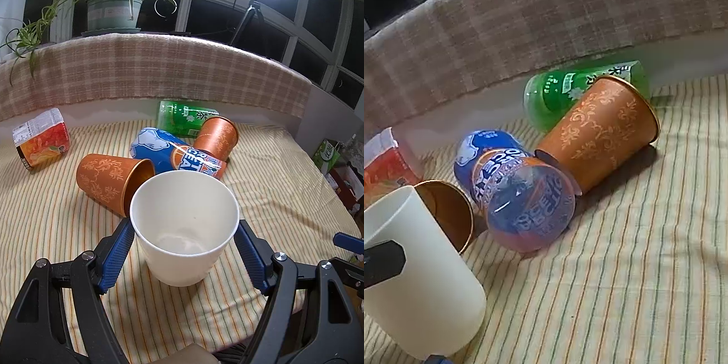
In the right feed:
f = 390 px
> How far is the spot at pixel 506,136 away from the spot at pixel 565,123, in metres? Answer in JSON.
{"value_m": 0.058}
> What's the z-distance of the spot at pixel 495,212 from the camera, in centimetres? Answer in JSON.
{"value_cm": 25.6}
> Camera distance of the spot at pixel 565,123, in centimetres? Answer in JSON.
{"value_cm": 29.9}
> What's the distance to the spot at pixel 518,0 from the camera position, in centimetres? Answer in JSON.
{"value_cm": 38.3}
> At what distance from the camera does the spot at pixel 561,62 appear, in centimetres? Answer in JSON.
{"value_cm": 41.7}
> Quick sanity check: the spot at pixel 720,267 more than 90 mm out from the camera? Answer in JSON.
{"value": true}
